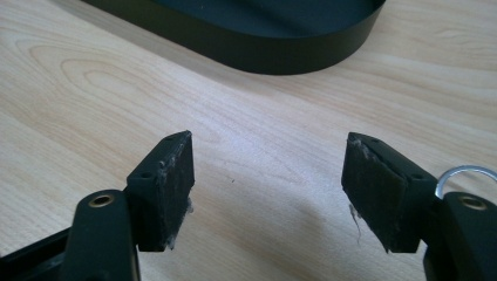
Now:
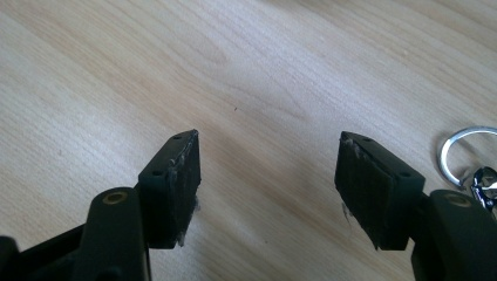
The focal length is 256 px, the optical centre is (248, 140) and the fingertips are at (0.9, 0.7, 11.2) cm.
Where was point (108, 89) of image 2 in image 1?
[110, 176]
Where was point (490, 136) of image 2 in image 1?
[476, 176]
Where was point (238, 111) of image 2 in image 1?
[235, 183]
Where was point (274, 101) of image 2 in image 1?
[268, 169]
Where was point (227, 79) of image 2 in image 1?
[223, 155]
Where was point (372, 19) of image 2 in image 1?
[338, 94]
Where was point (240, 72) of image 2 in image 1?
[234, 148]
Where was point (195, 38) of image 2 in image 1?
[191, 124]
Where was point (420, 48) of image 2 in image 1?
[384, 111]
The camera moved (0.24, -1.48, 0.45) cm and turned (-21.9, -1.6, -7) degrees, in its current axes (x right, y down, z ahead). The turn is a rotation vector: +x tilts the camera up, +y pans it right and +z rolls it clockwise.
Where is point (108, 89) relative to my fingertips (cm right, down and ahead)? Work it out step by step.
Match in image 1: (110, 176)
Lens distortion: small
With the camera's turn undone = (110, 176) rotated by (21.9, 1.6, 7) degrees = (118, 60)
Parallax in y = 60 − 89 = -29 px
Pixels from centre = 60 − 140 = -80 px
Depth = (focal length × move down − pixels from centre × move ahead) ÷ parallax = (256 × (-1.48) − (-80) × 0.45) ÷ (-29) = (-378.88 − (-36)) ÷ (-29) = -342.88 ÷ (-29) = 11.8 cm
Right of the camera = (x − centre x) × depth ÷ focal length = (108 − 248) × 11.8 ÷ 256 = -6.5 cm
Down from the camera = (y − centre y) × depth ÷ focal length = (89 − 140) × 11.8 ÷ 256 = -2.4 cm
Offset = (right, down, depth) − fingertips = (-6.5, -2.4, 11.8) − (0.9, 0.7, 11.2) = (-7.4, -3.1, 0.6) cm
Between the fingers? no
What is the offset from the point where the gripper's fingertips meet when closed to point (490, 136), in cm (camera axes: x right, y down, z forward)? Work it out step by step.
Match in image 1: (476, 176)
Lens distortion: small
With the camera's turn undone = (476, 176) rotated by (21.9, 1.6, 7) degrees = (489, 106)
Parallax in y = 106 − 136 = -30 px
Pixels from centre = 106 − 140 = -34 px
Depth = (focal length × move down − pixels from centre × move ahead) ÷ parallax = (256 × (-1.48) − (-34) × 0.45) ÷ (-30) = (-378.88 − (-15.3)) ÷ (-30) = -363.58 ÷ (-30) = 12.1 cm
Right of the camera ≈ 11.6 cm
Down from the camera ≈ -0.2 cm
Offset = (right, down, depth) − fingertips = (11.6, -0.2, 12.1) − (0.9, 0.7, 11.2) = (10.7, -0.9, 0.9) cm
Between the fingers? no
